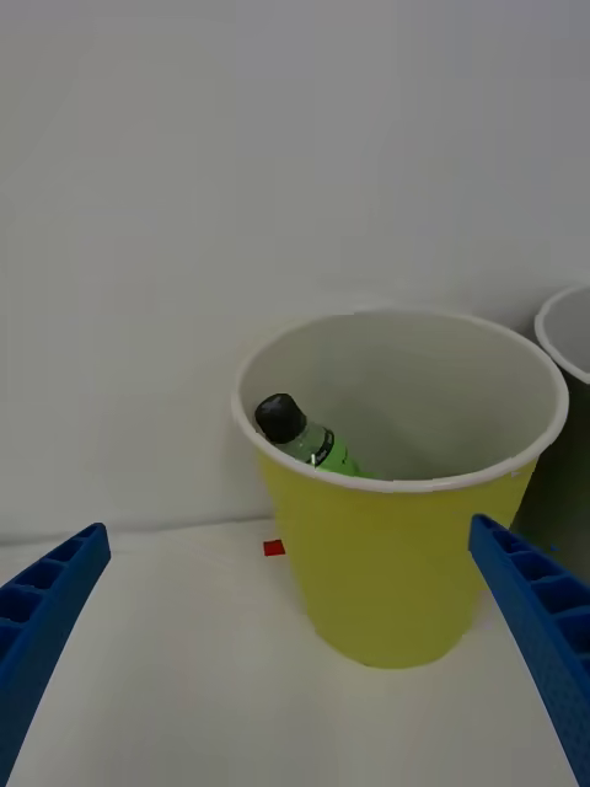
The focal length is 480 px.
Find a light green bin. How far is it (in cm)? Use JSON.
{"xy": [393, 578], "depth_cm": 30.2}
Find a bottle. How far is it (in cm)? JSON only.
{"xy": [309, 437], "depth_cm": 32.5}
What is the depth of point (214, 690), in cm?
38.1
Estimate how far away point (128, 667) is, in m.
0.403
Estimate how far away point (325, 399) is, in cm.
41.6
